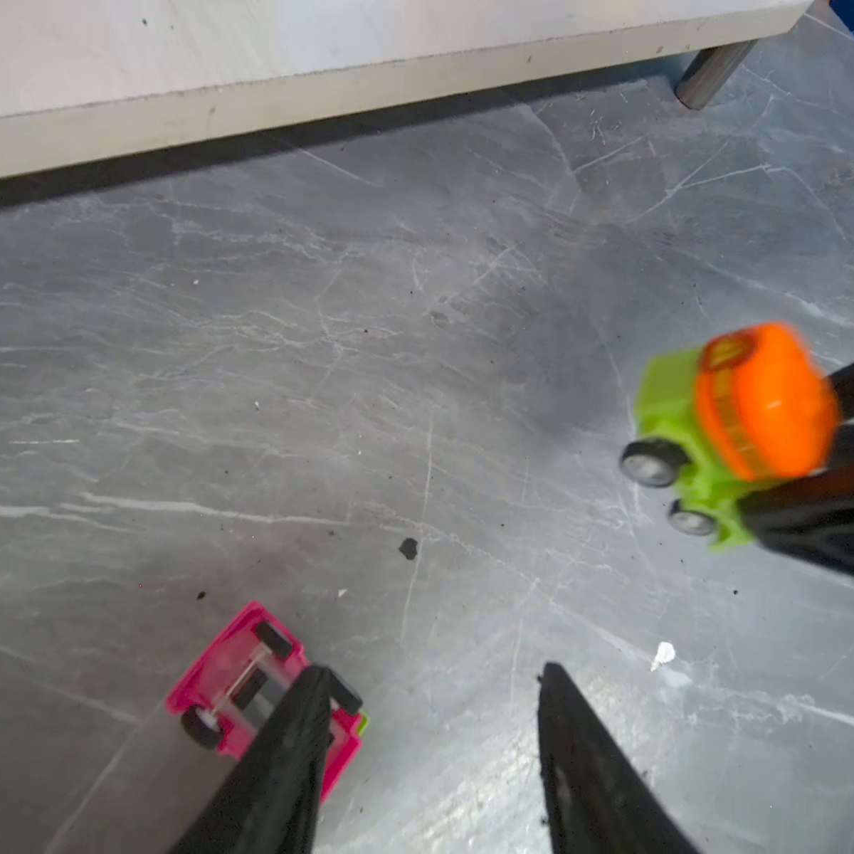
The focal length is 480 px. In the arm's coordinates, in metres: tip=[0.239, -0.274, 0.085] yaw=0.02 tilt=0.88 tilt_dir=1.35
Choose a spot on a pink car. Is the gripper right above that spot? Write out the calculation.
Pink car: at (242, 680)
Spot straight below the gripper: (370, 666)
Gap right in the image ≈ -0.038 m
Gap up in the image ≈ 0.000 m
Image right, in the arm's axes = (cos(yaw), sin(yaw)) = (cos(0.02), sin(0.02)) = (1.000, 0.020)
Image up, in the arm's axes = (-sin(yaw), cos(yaw)) = (-0.020, 1.000)
Move = gap right * image right + gap up * image up = -0.038 * (1.000, 0.020) + 0.000 * (-0.020, 1.000) = (-0.038, -0.001) m
Target = tip + move = (0.239, -0.274) + (-0.038, -0.001) = (0.201, -0.275) m
Length of the move = sqrt((-0.038)^2 + (-0.001)^2) = 0.038 m
Lined up (within 0.02 m)? 0.038 >= 0.02, so no
